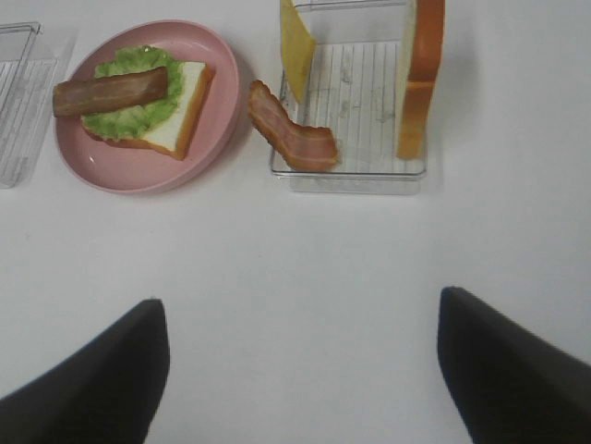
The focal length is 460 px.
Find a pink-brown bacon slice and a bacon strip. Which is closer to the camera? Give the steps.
Pink-brown bacon slice: pixel (307, 147), depth ≈ 43.1 cm
Bacon strip: pixel (103, 94), depth ≈ 49.0 cm
Compare the depths: 43.1 < 49.0
Closer: pink-brown bacon slice
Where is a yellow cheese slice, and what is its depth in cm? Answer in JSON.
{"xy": [298, 45], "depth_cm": 46.1}
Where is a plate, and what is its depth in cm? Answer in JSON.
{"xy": [115, 170], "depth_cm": 48.3}
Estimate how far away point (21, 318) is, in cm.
44.9
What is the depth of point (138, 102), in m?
0.48
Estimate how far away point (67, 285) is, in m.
0.45
